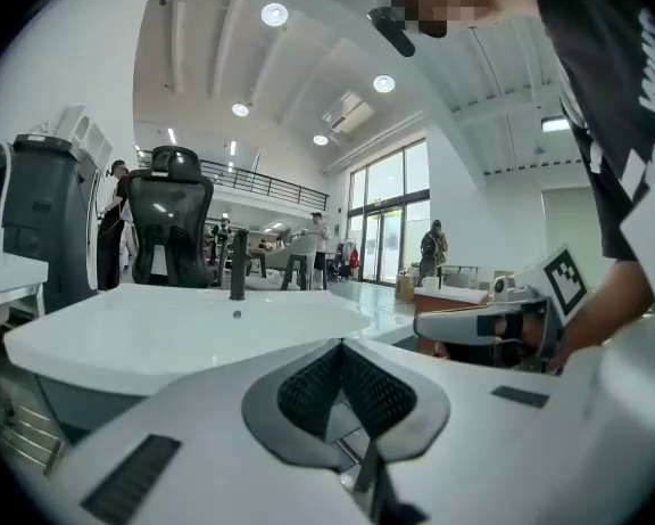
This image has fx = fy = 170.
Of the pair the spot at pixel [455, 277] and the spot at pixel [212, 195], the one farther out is the spot at pixel [455, 277].
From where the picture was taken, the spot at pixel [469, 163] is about 1.94 metres away.
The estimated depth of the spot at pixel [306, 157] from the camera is 6.21 metres.
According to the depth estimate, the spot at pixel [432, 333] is 0.14 metres from the camera.
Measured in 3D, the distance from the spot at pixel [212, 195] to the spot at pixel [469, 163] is 3.26 metres.
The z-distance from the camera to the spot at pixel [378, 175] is 5.29 metres.
